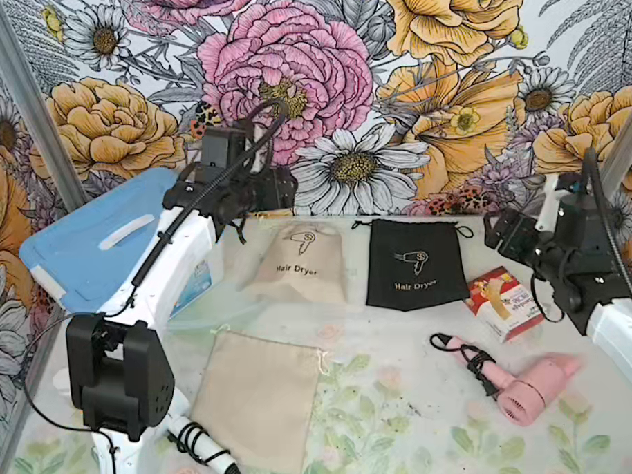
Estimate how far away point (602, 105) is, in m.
1.053
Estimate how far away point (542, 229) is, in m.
0.752
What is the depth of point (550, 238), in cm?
74.1
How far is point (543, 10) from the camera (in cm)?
91.7
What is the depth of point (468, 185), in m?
1.215
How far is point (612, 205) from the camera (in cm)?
119.0
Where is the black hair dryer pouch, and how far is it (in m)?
(416, 262), 1.156 m
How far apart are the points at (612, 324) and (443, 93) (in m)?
0.627
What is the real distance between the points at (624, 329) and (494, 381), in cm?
41.4
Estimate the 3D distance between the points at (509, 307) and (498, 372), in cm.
14.8
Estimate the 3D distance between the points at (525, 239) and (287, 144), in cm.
56.2
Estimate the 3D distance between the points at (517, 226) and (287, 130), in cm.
54.5
